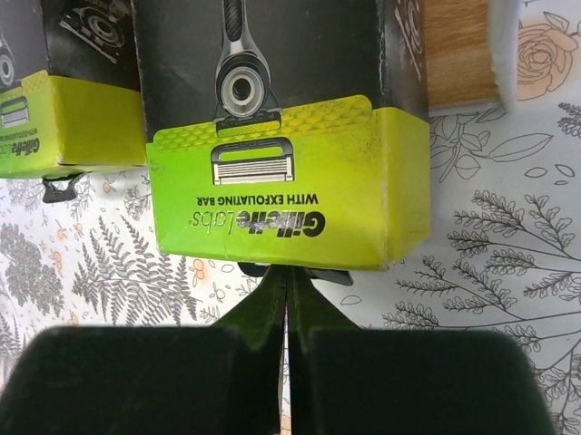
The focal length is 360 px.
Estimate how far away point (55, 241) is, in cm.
32.4
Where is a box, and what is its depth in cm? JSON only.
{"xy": [287, 106], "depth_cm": 10.8}
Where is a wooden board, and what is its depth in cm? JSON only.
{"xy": [460, 77], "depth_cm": 12.9}
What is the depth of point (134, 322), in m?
0.276
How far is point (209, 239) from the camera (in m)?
0.131
